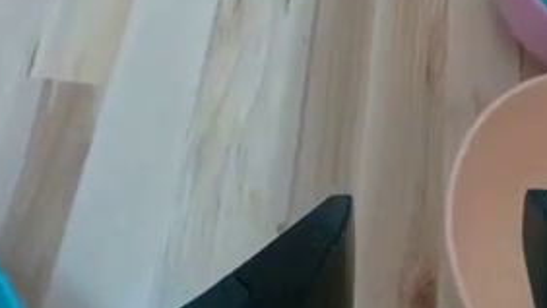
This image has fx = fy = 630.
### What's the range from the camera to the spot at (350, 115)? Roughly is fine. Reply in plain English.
In this image, the depth of the spot at (350, 115) is roughly 33 cm.

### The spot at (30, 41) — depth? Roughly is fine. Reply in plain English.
Seen from the camera, the spot at (30, 41) lies at a depth of 34 cm.

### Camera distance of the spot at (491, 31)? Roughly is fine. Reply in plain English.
The estimated depth of the spot at (491, 31) from the camera is 35 cm.

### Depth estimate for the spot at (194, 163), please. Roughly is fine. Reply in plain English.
The distance from the camera to the spot at (194, 163) is 32 cm.

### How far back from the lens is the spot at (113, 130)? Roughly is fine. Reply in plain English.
The camera sees the spot at (113, 130) at a depth of 32 cm.

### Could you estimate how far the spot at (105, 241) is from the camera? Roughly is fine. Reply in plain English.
The estimated depth of the spot at (105, 241) from the camera is 30 cm.

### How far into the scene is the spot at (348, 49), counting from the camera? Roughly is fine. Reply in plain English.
Measured from the camera, the spot at (348, 49) is 34 cm away.

